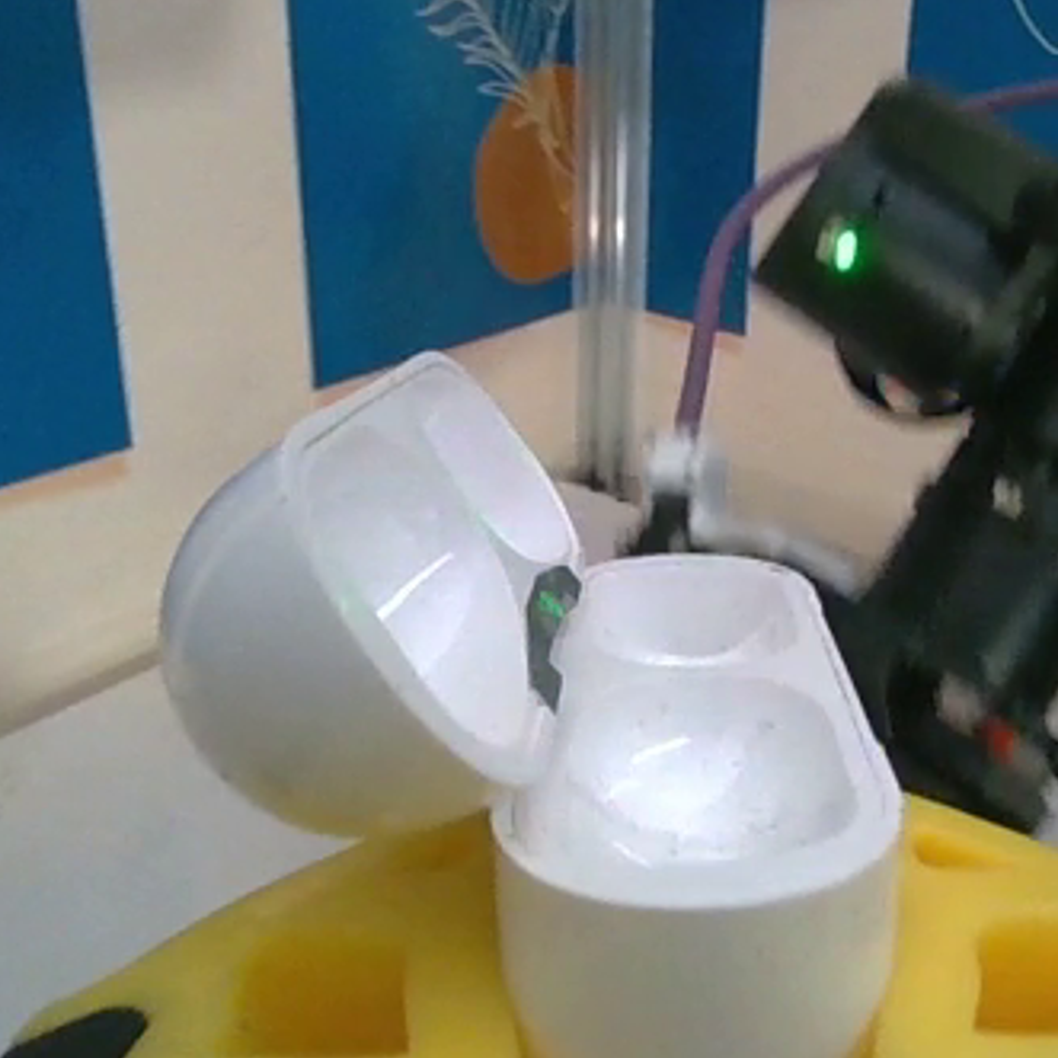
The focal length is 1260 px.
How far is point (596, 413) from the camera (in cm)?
102.9
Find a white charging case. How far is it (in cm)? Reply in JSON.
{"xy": [695, 835], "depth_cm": 6.2}
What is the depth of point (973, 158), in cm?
30.5
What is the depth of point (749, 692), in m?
0.070
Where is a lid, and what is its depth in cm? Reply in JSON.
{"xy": [346, 589], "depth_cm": 6.2}
